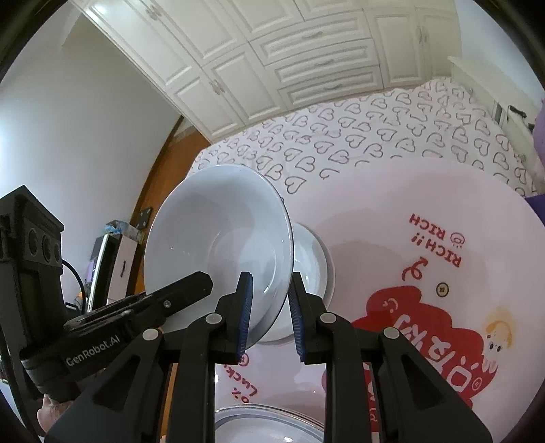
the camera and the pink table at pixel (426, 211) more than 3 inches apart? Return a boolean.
true
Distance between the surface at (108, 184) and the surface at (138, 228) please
24.6 inches
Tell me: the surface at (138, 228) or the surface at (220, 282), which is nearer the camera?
the surface at (220, 282)
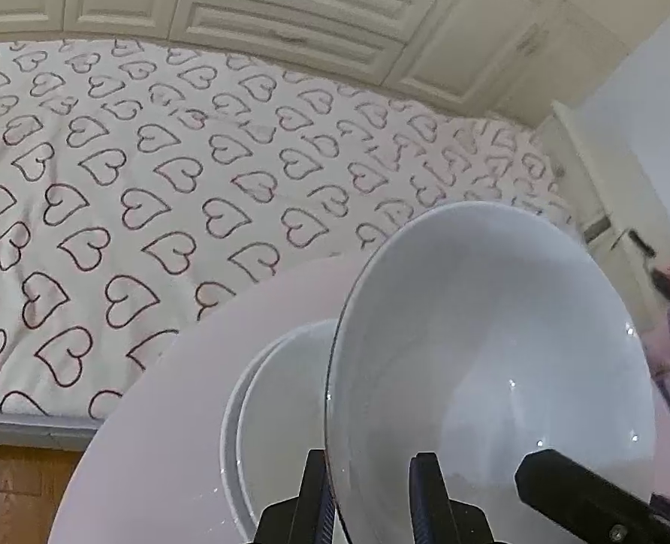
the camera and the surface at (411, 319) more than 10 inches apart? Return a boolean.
false
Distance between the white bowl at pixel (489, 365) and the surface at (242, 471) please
5.9 inches
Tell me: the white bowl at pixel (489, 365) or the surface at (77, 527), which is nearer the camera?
the white bowl at pixel (489, 365)
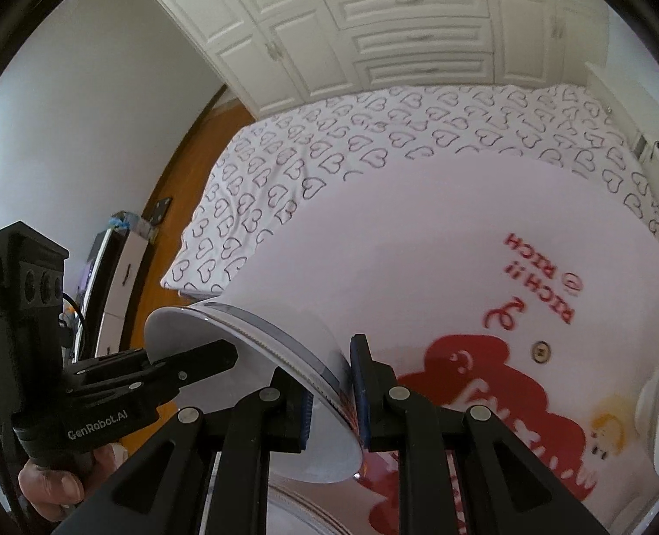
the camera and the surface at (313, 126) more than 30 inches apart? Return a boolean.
true
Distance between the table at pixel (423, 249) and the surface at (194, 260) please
36.6 inches
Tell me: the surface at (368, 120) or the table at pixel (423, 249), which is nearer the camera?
the table at pixel (423, 249)
